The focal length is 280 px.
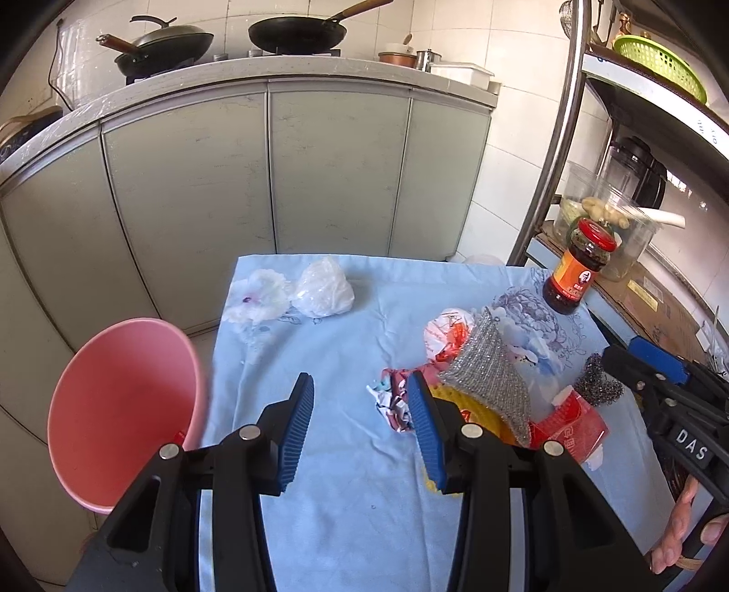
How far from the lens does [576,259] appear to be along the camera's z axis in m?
0.292

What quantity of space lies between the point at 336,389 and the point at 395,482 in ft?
0.317

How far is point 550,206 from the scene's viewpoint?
1.487 feet

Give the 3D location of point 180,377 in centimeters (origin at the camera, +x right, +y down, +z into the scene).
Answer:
(-24.0, 9.0, 30.7)

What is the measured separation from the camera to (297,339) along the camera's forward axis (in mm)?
275

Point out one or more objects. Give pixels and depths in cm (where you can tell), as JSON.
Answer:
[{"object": "table", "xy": [346, 477], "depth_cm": 18.5}, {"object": "white tissue", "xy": [257, 298], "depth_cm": 30.0}, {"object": "crumpled printed wrapper", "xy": [391, 401], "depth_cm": 20.1}, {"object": "pink bin", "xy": [122, 410]}, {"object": "white-and-red crumpled wrapper", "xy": [447, 329], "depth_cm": 25.5}, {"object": "crumpled white plastic bag", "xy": [323, 293], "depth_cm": 27.4}]

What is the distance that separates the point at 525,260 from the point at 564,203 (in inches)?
5.90

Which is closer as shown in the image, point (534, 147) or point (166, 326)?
point (166, 326)

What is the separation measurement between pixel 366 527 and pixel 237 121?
0.714 m

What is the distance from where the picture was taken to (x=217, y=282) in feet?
2.384

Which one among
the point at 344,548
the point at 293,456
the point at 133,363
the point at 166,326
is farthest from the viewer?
the point at 133,363

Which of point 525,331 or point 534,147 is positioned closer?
point 525,331

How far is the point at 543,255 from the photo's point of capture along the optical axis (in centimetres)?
45.0

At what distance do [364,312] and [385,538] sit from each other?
0.226 metres

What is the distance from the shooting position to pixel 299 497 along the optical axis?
0.169 m

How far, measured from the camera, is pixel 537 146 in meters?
0.674

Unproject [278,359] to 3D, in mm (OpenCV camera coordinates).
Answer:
(-80, 48, 256)

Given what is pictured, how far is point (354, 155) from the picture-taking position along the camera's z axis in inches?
26.77
